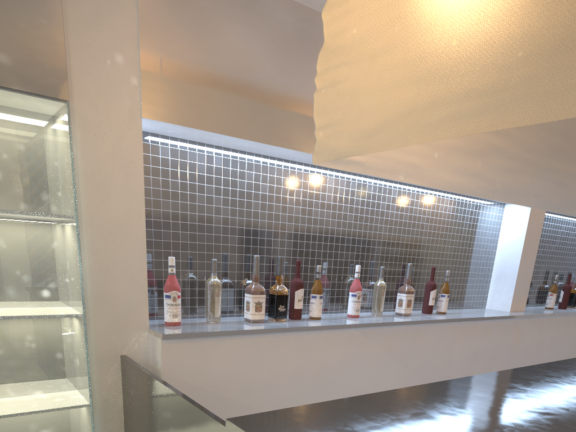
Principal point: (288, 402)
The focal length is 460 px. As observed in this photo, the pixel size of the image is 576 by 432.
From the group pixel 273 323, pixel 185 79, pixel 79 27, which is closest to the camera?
pixel 79 27

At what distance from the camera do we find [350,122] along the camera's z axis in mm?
589

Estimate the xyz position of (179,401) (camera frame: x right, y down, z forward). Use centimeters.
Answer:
(-21, 0, 89)

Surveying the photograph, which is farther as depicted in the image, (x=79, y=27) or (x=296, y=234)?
(x=296, y=234)

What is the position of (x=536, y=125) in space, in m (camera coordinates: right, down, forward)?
(0.50, -0.56, 0.93)

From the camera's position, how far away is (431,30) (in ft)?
1.56

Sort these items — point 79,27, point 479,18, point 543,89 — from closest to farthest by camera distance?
point 543,89 < point 479,18 < point 79,27

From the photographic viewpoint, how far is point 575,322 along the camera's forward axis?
2.39m

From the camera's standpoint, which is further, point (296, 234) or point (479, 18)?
point (296, 234)

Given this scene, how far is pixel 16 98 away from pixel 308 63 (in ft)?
2.42

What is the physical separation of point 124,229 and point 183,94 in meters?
0.34

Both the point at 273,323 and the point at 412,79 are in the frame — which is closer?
the point at 412,79

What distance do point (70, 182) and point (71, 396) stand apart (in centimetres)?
48

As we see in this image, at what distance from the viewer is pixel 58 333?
1.06 m

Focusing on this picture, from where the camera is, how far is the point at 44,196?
0.97 meters

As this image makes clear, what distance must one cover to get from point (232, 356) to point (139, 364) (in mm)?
264

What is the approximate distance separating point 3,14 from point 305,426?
0.94 metres

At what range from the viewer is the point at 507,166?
91cm

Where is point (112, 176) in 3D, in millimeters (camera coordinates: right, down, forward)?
(-395, -507, 1040)

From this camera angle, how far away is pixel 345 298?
1.71 metres

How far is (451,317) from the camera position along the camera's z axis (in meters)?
1.80

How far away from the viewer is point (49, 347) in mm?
1054

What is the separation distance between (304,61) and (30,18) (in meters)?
0.66
